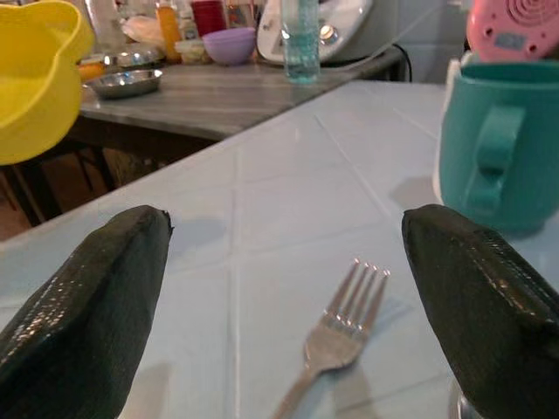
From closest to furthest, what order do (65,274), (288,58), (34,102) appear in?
(65,274), (34,102), (288,58)

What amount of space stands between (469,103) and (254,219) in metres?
0.156

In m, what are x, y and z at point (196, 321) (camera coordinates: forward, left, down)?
(0.182, 0.042, 0.060)

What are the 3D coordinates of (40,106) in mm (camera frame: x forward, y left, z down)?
(210, 141, -59)

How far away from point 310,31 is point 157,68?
561 mm

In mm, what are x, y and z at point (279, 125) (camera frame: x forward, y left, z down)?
(469, -2, -106)

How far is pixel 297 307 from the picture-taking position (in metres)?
0.185

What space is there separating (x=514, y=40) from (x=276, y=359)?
1.743 ft

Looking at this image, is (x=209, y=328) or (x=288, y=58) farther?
(x=288, y=58)

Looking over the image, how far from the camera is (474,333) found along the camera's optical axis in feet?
0.226

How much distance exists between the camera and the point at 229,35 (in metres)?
0.964

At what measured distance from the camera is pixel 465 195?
0.614 ft

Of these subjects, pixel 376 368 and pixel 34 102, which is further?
pixel 34 102

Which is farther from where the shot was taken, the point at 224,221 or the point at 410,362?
the point at 224,221

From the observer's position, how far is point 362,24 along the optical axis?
742mm

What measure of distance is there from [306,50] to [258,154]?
35.3cm

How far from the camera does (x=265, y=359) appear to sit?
0.524 feet

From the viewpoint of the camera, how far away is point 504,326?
0.198 ft

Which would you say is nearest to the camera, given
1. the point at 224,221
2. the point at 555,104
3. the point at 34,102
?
the point at 555,104

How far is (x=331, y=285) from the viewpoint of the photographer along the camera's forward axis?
19.7cm

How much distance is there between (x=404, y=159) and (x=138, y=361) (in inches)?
12.28

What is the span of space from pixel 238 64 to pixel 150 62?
0.261 m

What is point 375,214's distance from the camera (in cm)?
26.0
